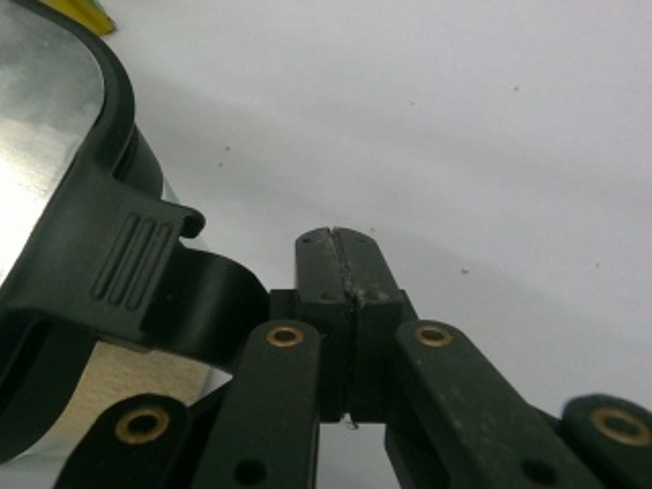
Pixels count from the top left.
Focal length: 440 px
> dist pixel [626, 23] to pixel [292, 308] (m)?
0.211 m
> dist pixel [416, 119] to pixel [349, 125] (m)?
0.028 m
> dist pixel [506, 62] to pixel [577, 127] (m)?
0.044 m
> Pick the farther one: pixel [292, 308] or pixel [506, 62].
Pixel [506, 62]
